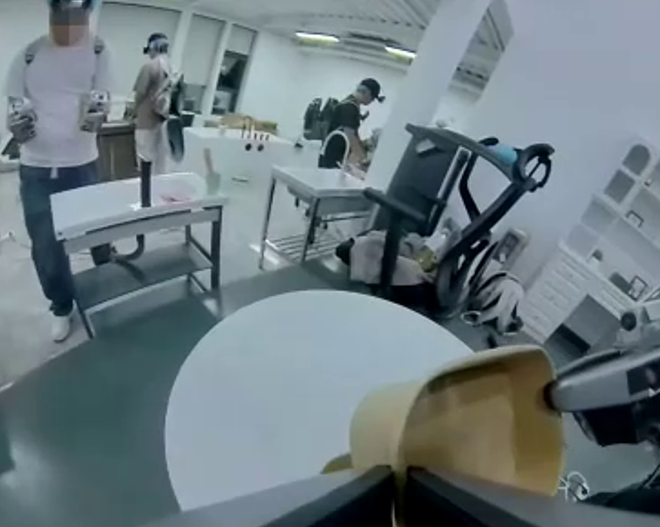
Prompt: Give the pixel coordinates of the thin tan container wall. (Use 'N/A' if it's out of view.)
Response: (482, 424)

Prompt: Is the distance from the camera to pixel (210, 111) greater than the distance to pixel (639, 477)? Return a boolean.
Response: true

